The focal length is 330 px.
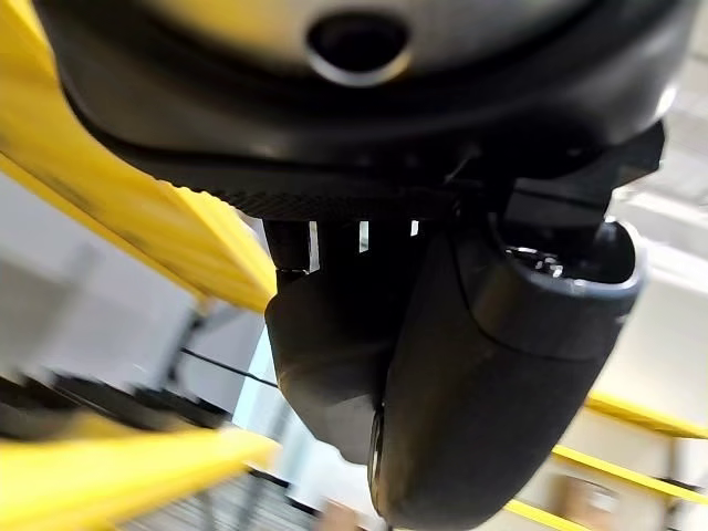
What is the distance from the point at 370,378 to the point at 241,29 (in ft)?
0.28

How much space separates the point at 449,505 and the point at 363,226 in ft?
0.29

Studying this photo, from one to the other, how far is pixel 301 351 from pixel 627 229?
0.289ft

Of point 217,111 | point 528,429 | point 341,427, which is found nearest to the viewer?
point 217,111

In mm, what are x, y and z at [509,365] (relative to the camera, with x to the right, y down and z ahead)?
(27, 16, 64)

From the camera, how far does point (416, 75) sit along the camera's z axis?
0.05m

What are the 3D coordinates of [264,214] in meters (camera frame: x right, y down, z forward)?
(-0.027, -0.017, 0.087)

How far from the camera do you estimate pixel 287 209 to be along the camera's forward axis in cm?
8.3

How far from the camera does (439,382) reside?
7.2 cm

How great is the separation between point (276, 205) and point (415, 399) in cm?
5.7

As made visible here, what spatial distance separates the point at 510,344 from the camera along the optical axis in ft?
0.20

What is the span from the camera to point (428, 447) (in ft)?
0.27

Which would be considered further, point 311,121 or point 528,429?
point 528,429

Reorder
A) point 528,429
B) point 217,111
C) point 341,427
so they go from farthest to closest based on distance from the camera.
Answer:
point 341,427 → point 528,429 → point 217,111

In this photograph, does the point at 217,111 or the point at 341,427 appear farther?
the point at 341,427

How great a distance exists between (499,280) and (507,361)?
0.02 meters

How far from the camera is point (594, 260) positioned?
62 mm

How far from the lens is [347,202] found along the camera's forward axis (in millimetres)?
73

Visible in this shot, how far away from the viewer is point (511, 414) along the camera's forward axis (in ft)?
0.23

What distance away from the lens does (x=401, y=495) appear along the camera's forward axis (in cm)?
9.6

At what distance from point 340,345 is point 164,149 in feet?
0.22

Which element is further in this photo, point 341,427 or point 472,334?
point 341,427

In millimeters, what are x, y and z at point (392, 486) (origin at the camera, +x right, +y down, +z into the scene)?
(7, 59, 98)
